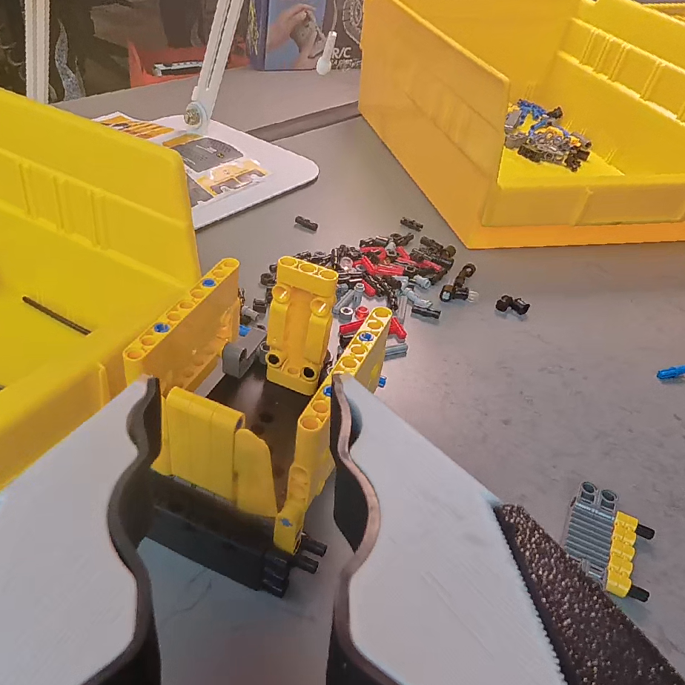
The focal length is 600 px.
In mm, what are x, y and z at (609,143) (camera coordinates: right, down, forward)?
(219, -160, 590)

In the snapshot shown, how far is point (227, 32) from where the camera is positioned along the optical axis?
0.461m

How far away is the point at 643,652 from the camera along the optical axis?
0.237ft

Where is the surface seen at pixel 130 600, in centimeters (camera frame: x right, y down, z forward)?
(-2.8, 3.4, 7.0)

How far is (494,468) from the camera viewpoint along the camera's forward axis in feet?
0.899

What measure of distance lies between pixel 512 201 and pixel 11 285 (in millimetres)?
298

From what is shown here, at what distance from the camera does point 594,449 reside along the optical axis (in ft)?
0.963

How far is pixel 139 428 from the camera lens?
0.365 ft

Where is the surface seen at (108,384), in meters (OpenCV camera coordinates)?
(-0.092, 0.017, 0.221)

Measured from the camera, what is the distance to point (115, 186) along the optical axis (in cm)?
25.8

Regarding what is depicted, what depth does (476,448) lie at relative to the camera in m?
0.283

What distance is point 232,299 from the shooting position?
0.800 ft

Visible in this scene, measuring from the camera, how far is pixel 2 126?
0.904 feet
